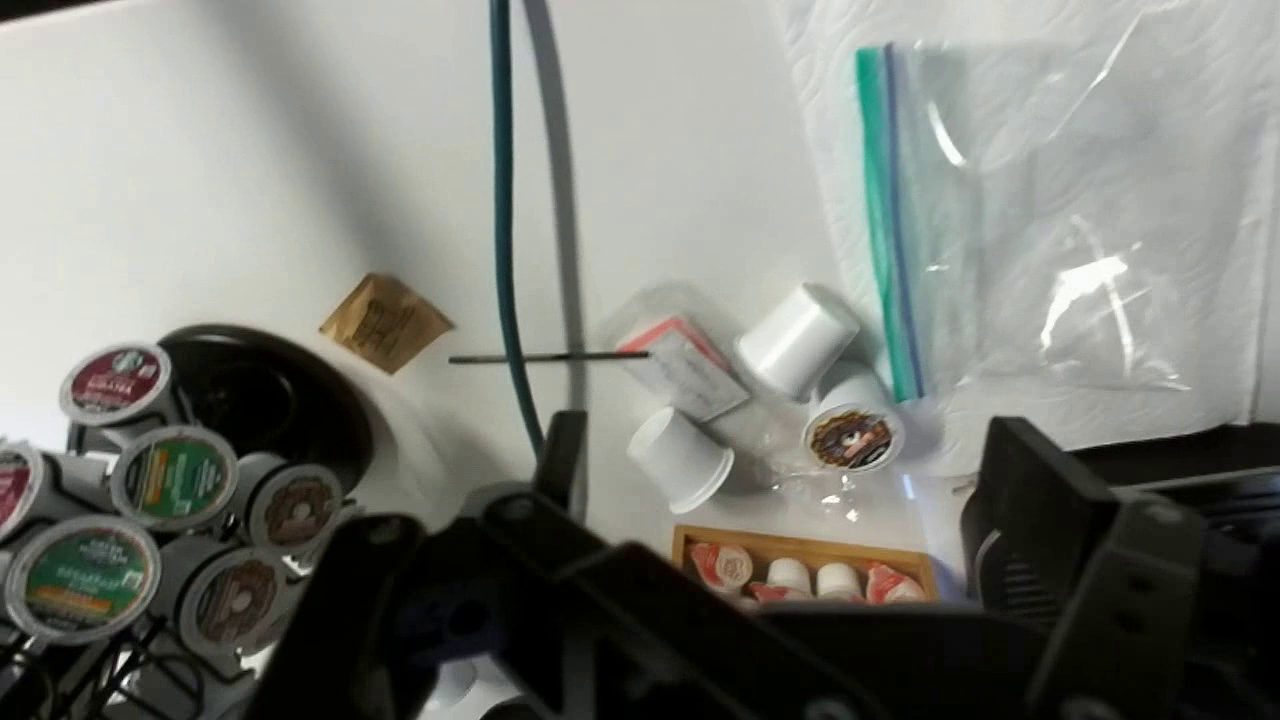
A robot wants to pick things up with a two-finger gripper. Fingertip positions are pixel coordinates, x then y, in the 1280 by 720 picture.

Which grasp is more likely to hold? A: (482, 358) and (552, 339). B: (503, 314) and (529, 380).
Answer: A

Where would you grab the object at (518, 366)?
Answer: [[491, 348], [542, 348]]

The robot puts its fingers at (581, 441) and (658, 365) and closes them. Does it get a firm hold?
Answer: No

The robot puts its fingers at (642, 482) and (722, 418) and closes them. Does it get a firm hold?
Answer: Yes

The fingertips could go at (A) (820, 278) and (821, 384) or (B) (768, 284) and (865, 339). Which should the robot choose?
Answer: B

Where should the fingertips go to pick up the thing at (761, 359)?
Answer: [[750, 378], [859, 275]]

